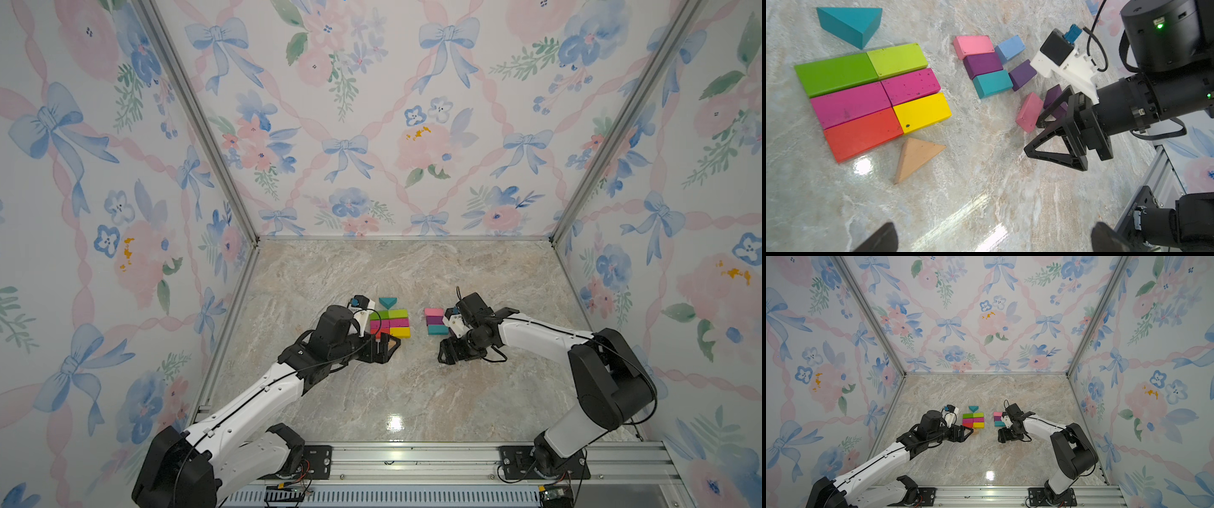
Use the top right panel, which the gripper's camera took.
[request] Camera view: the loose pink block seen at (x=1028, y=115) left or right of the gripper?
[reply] right
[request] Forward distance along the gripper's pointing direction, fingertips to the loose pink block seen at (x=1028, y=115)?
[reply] about 9.0 in
